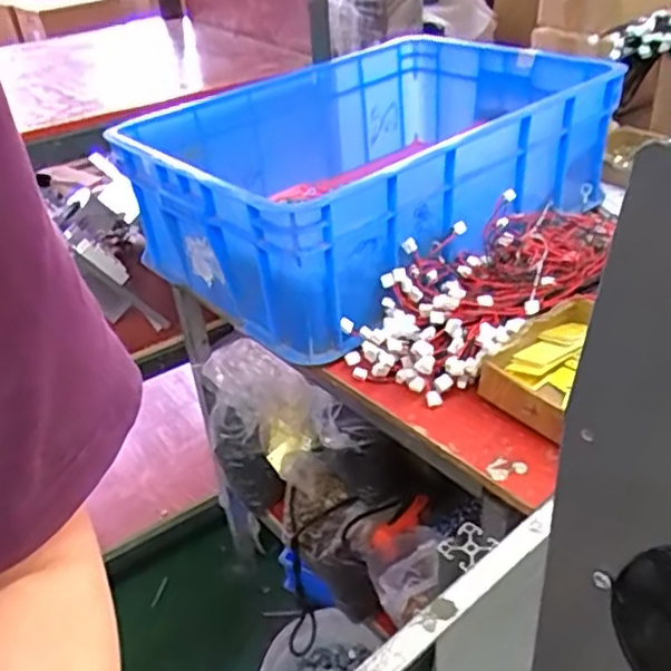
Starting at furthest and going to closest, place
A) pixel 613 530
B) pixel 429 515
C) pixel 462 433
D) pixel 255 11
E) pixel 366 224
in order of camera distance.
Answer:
pixel 255 11
pixel 429 515
pixel 366 224
pixel 462 433
pixel 613 530

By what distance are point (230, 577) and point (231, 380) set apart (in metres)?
0.63

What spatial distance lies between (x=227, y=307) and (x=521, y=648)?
1.733ft

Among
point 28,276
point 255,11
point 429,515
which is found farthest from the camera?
point 255,11

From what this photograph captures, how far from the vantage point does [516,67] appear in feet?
3.26

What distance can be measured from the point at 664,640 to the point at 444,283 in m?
0.51

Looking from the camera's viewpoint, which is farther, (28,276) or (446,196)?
(446,196)

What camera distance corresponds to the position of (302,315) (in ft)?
2.45

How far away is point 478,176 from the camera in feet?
2.69

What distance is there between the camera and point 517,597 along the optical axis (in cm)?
49.8

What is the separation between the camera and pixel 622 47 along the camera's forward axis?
101.7cm

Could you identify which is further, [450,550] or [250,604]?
[250,604]

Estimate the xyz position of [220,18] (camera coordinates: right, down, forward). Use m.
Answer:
(-0.219, -0.601, 1.316)

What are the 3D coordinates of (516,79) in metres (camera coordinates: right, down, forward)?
(0.266, -0.375, 1.019)

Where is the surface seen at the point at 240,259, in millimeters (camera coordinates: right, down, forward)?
(-105, -84, 768)

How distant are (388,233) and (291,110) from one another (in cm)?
41.8

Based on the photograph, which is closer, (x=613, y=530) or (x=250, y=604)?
(x=613, y=530)

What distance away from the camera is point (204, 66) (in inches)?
54.88

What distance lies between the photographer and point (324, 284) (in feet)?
2.37

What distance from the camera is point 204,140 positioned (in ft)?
3.35

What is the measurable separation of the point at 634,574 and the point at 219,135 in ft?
2.85

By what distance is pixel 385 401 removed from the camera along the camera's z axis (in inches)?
28.34

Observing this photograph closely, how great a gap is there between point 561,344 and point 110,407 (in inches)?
22.15
